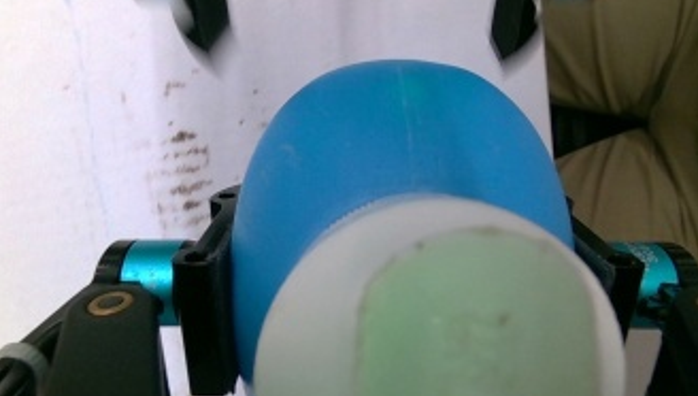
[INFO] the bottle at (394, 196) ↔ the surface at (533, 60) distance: 26.3 cm
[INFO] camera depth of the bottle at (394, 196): 7.1 cm
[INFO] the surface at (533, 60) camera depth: 29.4 cm
